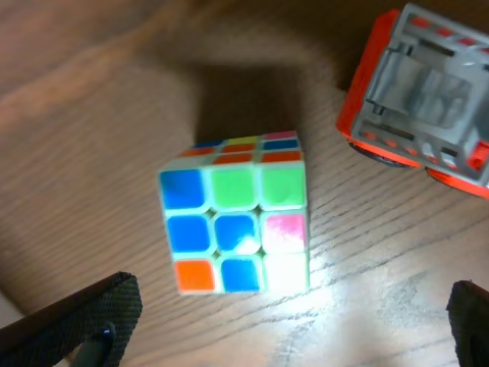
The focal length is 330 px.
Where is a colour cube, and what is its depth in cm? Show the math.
Position in the image: (231, 184)
Endpoints: (165, 225), (305, 210)
Apparent span = sqrt((305 - 165)^2 + (225 - 210)^2) = 141 px
Actual span ≈ 5.5 cm
Depth = focal length * actual span / apparent span = 330 * 5.5 / 141 = 12.9 cm
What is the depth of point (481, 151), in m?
0.11
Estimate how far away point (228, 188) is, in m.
0.12
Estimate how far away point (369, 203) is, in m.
0.18
